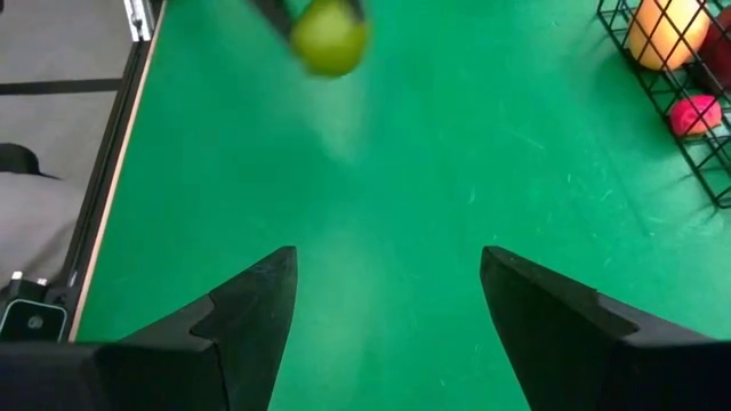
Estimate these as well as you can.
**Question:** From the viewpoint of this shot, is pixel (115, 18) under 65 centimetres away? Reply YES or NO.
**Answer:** YES

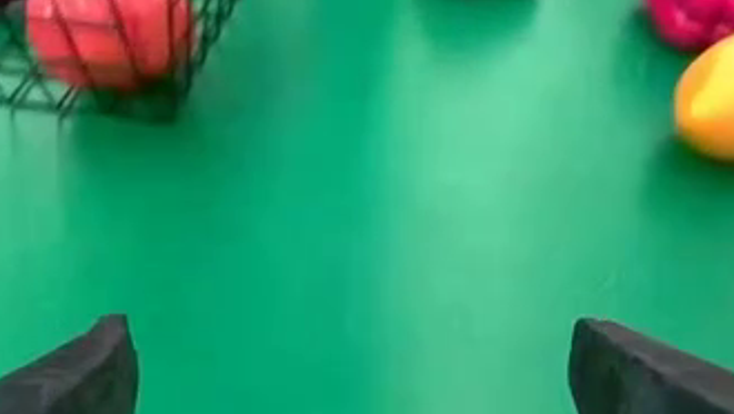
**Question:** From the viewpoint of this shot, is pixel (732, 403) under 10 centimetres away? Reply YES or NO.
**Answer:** YES

